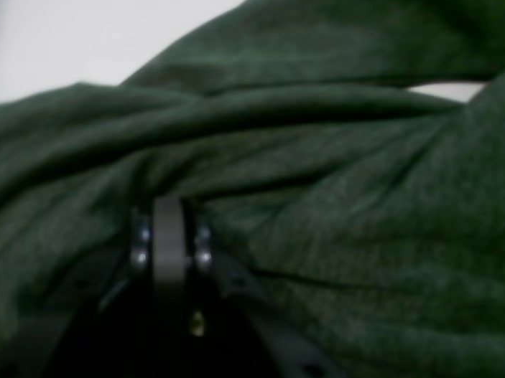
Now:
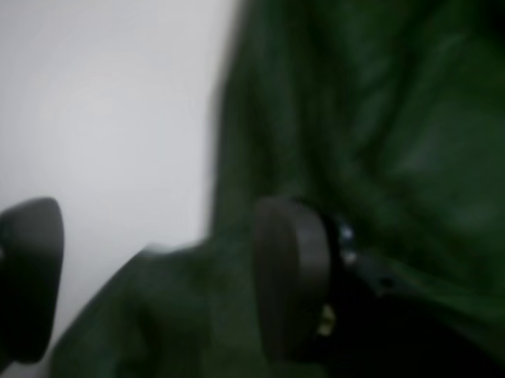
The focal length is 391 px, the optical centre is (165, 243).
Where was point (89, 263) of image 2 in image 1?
out of view
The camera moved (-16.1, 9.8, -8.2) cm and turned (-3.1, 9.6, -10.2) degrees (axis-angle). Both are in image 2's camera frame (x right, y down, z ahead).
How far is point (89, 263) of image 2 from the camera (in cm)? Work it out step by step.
Same point in image 1: out of view, so can't triangulate
Depth by eye ≈ 21.0 cm
